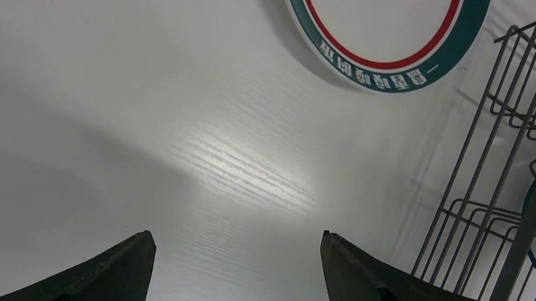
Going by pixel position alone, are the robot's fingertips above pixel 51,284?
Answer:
yes
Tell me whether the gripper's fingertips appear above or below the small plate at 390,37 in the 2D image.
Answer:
below
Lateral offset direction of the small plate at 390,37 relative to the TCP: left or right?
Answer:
right
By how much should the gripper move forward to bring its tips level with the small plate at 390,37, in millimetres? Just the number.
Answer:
197
